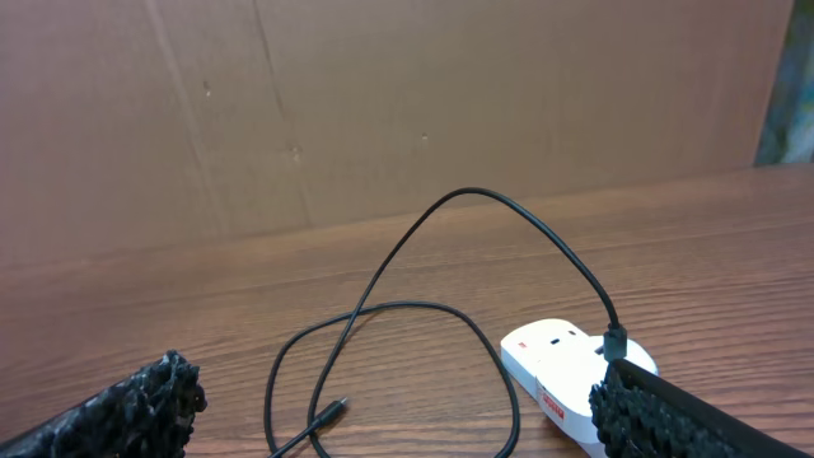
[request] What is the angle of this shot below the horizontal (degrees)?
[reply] 26 degrees
